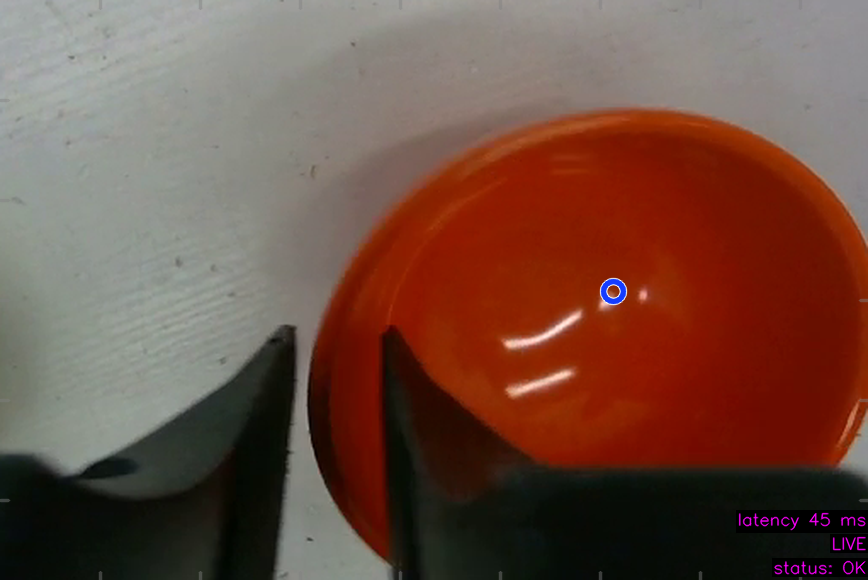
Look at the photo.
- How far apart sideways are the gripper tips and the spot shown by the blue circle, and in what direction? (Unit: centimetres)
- It's 6.6 cm right.
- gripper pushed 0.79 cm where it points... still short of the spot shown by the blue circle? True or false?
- True
